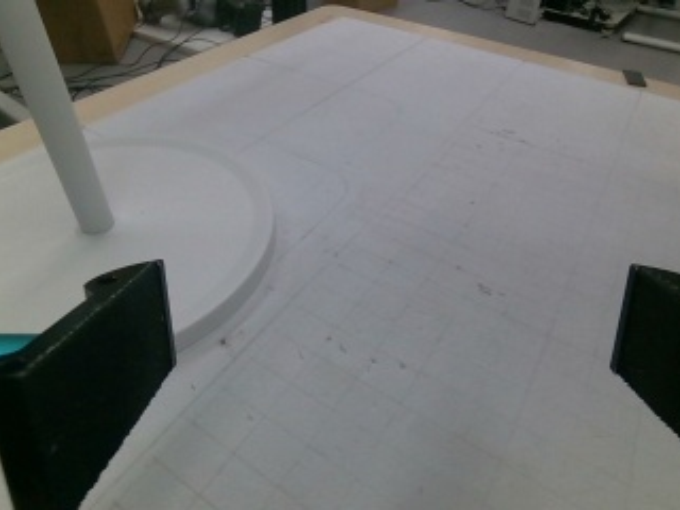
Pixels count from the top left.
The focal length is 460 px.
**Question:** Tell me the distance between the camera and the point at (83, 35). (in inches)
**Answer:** Around 79.7 inches.

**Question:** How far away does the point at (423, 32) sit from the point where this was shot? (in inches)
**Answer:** Around 23.9 inches.

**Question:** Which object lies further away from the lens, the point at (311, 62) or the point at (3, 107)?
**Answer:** The point at (3, 107).

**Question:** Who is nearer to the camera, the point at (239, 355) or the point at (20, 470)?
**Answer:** The point at (20, 470).

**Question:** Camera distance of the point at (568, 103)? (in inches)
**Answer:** Around 18.2 inches.

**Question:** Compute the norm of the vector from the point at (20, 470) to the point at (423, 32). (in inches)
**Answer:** Around 25.7 inches.

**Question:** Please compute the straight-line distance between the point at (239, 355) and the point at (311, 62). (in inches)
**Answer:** Around 15.2 inches.

